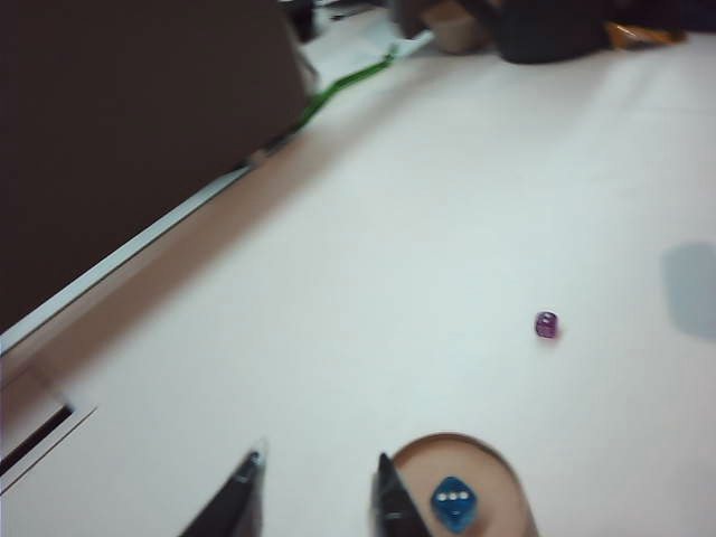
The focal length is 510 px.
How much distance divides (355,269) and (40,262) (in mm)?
279

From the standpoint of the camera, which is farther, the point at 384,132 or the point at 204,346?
the point at 384,132

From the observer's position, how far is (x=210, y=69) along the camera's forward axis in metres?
0.52

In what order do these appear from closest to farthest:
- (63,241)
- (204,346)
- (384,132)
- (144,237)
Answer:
(204,346) < (63,241) < (144,237) < (384,132)

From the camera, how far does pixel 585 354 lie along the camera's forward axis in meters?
0.31

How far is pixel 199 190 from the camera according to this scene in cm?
55.5

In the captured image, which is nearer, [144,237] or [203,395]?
[203,395]

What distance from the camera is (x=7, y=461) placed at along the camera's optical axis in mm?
359

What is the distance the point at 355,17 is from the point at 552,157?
0.70 m

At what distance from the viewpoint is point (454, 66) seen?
0.70 m

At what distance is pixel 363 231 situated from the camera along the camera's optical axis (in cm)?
46.1

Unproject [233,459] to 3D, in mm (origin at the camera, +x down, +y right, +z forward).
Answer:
(117, -83, 314)

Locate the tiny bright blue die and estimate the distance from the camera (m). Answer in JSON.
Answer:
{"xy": [453, 505], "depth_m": 0.163}

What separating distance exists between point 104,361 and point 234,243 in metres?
0.16

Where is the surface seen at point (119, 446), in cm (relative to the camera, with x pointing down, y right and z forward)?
(11.9, -16.7, 34.4)

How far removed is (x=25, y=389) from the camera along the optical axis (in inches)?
16.28

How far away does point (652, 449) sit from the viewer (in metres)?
0.26

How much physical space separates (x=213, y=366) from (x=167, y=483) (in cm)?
8.9
